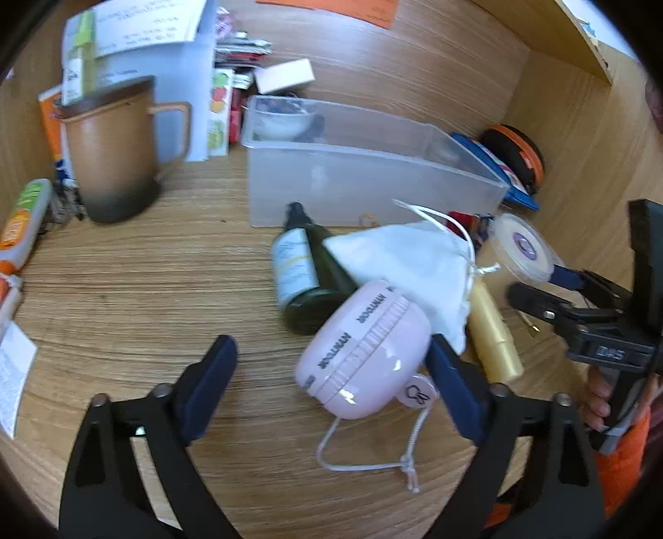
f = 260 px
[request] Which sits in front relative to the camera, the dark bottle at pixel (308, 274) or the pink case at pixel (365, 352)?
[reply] the pink case
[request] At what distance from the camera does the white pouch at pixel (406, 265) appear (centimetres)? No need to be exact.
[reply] approximately 13 cm
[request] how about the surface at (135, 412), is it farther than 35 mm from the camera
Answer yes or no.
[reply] yes
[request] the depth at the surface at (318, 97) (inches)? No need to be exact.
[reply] approximately 13 in
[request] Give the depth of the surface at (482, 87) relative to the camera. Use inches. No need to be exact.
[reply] approximately 14 in
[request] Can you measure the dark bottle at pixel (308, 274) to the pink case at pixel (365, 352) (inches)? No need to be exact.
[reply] approximately 2 in
